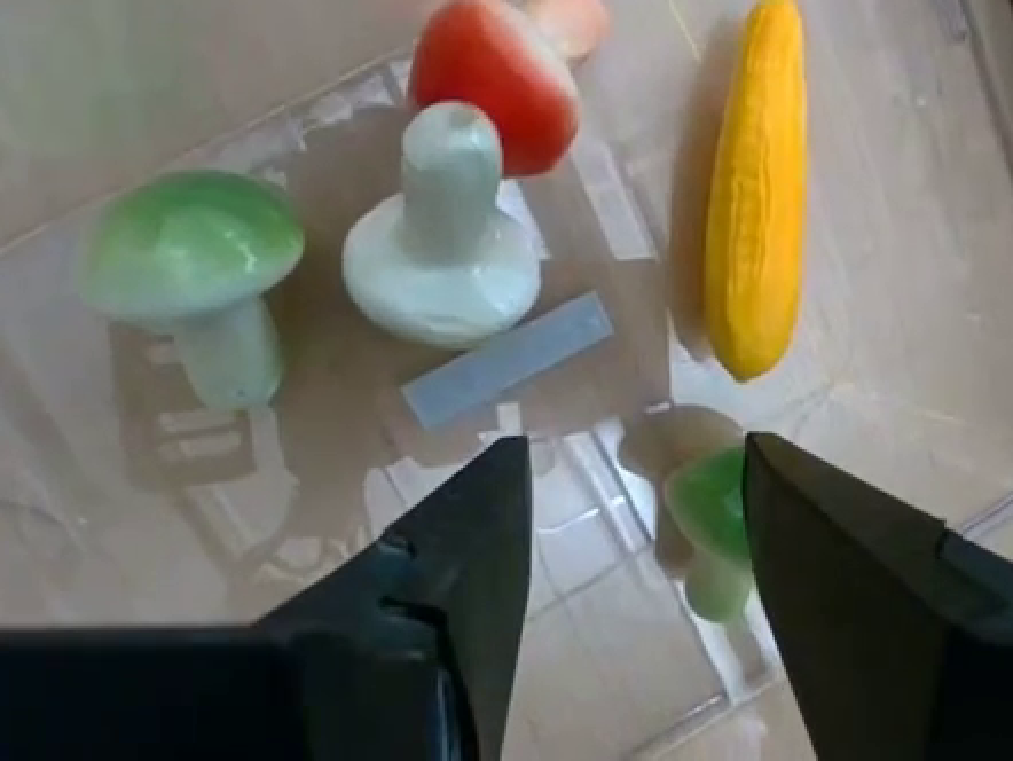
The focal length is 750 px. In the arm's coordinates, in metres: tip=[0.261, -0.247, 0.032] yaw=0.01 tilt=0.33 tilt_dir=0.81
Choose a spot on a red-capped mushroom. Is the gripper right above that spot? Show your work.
Red-capped mushroom: pixel (496, 79)
Going straight down, the gripper lands at: (573, 423)
Offset right in the picture ≈ -0.018 m
Offset up in the picture ≈ 0.056 m
Picture right, in the arm's axes = (cos(yaw), sin(yaw)) = (cos(0.01), sin(0.01)) = (1.000, 0.010)
Picture up, in the arm's axes = (-sin(yaw), cos(yaw)) = (-0.010, 1.000)
Move = offset right · picture right + offset up · picture up = -0.018 · (1.000, 0.010) + 0.056 · (-0.010, 1.000) = (-0.019, 0.056) m
Target = tip + move = (0.261, -0.247) + (-0.019, 0.056) = (0.242, -0.191) m
Length of the move = √((-0.019)² + 0.056²) = 0.059 m
Lined up (within 0.02 m)? 0.059 ≥ 0.02, so no
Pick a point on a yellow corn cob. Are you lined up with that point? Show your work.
Yellow corn cob: pixel (755, 177)
Going straight down, the gripper lands at: (573, 423)
Offset right in the picture ≈ 0.026 m
Offset up in the picture ≈ 0.045 m
Picture right, in the arm's axes = (cos(yaw), sin(yaw)) = (cos(0.01), sin(0.01)) = (1.000, 0.010)
Picture up, in the arm's axes = (-sin(yaw), cos(yaw)) = (-0.010, 1.000)
Move = offset right · picture right + offset up · picture up = 0.026 · (1.000, 0.010) + 0.045 · (-0.010, 1.000) = (0.026, 0.045) m
Target = tip + move = (0.261, -0.247) + (0.026, 0.045) = (0.287, -0.202) m
Length of the move = √(0.026² + 0.045²) = 0.052 m
Lined up (within 0.02 m)? 0.052 ≥ 0.02, so no
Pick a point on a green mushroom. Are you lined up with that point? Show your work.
Green mushroom: pixel (193, 269)
Going straight down, the gripper lands at: (573, 423)
Offset right in the picture ≈ -0.059 m
Offset up in the picture ≈ 0.031 m
Picture right, in the arm's axes = (cos(yaw), sin(yaw)) = (cos(0.01), sin(0.01)) = (1.000, 0.010)
Picture up, in the arm's axes = (-sin(yaw), cos(yaw)) = (-0.010, 1.000)
Move = offset right · picture right + offset up · picture up = -0.059 · (1.000, 0.010) + 0.031 · (-0.010, 1.000) = (-0.059, 0.030) m
Target = tip + move = (0.261, -0.247) + (-0.059, 0.030) = (0.202, -0.217) m
Length of the move = √((-0.059)² + 0.030²) = 0.066 m
Lined up (within 0.02 m)? 0.066 ≥ 0.02, so no
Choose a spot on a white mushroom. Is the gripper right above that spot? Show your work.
White mushroom: pixel (441, 234)
Going straight down, the gripper lands at: (573, 423)
Offset right in the picture ≈ -0.027 m
Offset up in the picture ≈ 0.035 m
Picture right, in the arm's axes = (cos(yaw), sin(yaw)) = (cos(0.01), sin(0.01)) = (1.000, 0.010)
Picture up, in the arm's axes = (-sin(yaw), cos(yaw)) = (-0.010, 1.000)
Move = offset right · picture right + offset up · picture up = -0.027 · (1.000, 0.010) + 0.035 · (-0.010, 1.000) = (-0.027, 0.035) m
Target = tip + move = (0.261, -0.247) + (-0.027, 0.035) = (0.234, -0.212) m
Length of the move = √((-0.027)² + 0.035²) = 0.044 m
Lined up (within 0.02 m)? 0.044 ≥ 0.02, so no
